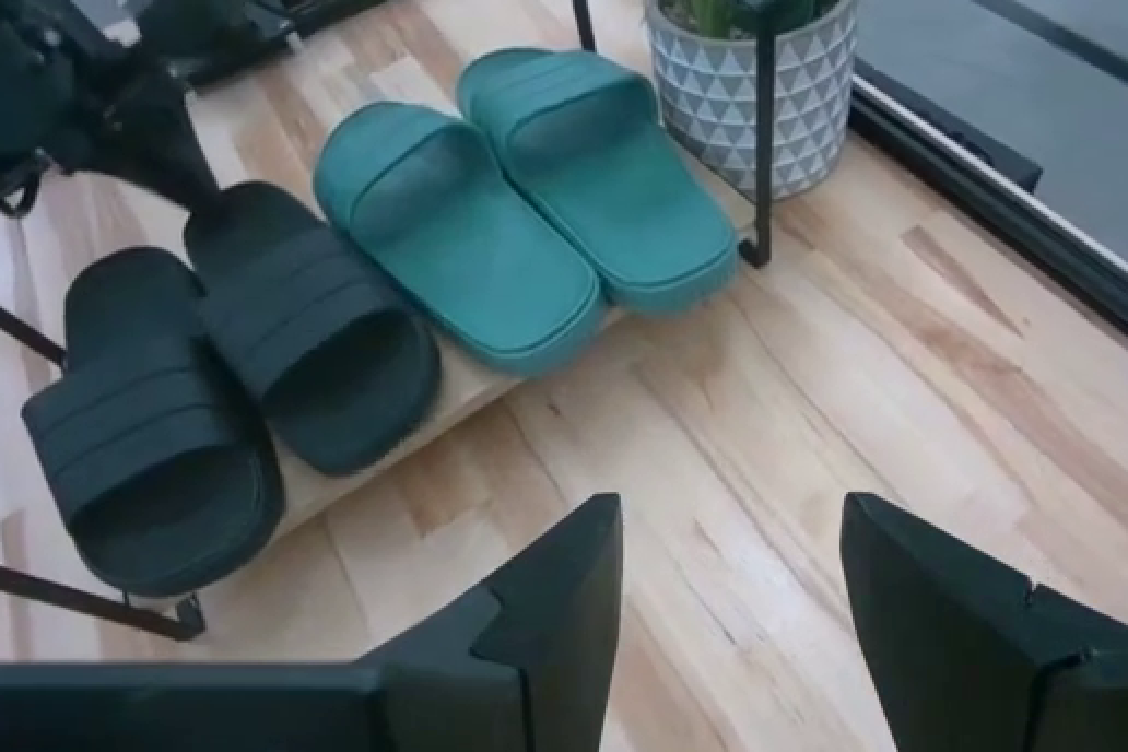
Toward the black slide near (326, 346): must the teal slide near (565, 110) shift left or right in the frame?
Left.
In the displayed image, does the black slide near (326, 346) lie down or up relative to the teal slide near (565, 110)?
Down.
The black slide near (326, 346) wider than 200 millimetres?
No.
